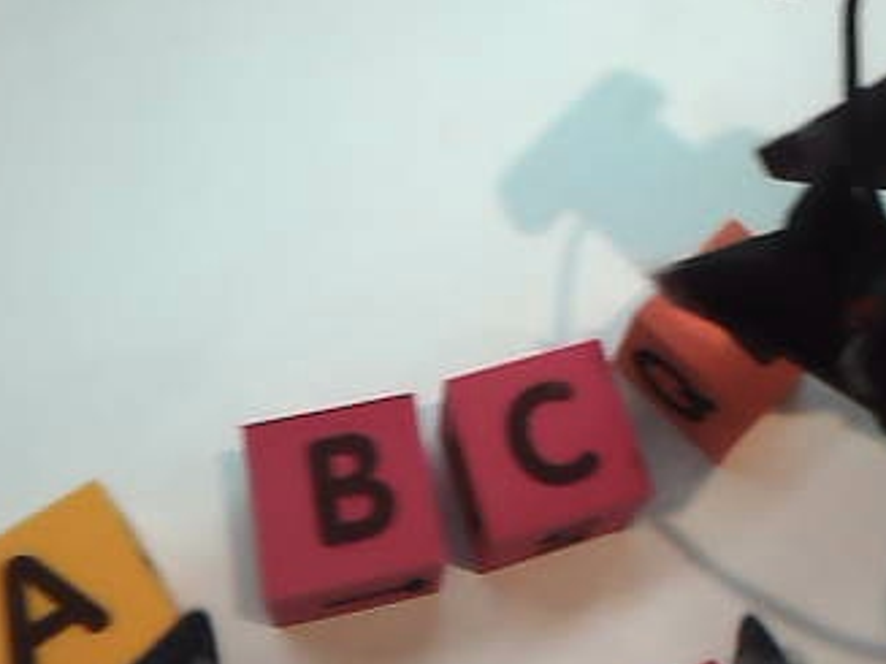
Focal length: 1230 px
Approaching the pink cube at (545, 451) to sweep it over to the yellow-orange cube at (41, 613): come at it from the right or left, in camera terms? Right
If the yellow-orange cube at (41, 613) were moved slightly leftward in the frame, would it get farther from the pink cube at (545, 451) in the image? Yes
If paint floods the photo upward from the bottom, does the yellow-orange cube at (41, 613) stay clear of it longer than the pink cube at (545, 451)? No
